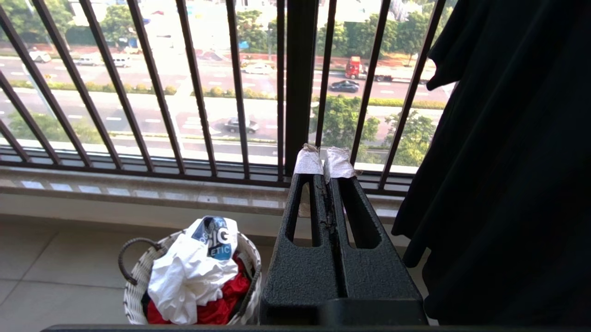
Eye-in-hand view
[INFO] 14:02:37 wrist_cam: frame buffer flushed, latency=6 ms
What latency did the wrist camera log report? The log reported a latency of 6 ms.
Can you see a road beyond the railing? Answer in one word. Yes
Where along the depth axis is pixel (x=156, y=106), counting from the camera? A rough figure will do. 0.99 metres
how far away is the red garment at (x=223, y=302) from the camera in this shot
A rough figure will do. 0.76 metres
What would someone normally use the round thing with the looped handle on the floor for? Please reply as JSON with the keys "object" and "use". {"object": "basket", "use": "holding and carrying items such as laundry"}
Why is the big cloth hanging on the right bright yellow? The cloth hanging on the right is actually black, not yellow.
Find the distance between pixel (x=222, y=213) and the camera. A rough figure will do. 1.15 metres
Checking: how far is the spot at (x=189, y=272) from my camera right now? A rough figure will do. 0.73 metres
